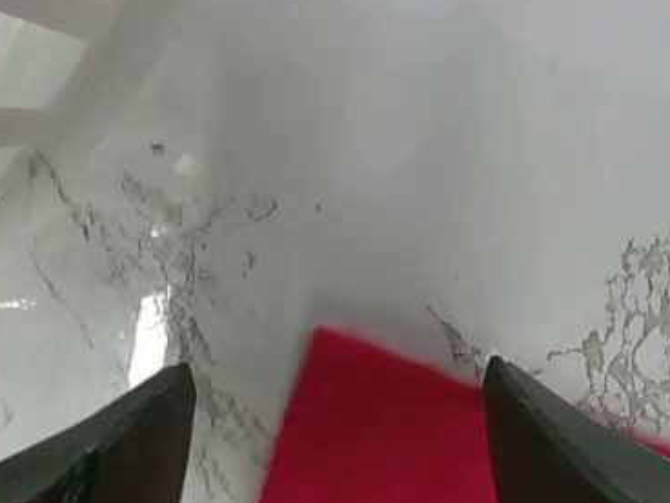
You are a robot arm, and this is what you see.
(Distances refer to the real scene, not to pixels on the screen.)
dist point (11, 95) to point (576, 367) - 13.6 centimetres.
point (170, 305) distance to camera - 15.6 centimetres.
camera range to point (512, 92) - 15.3 centimetres.
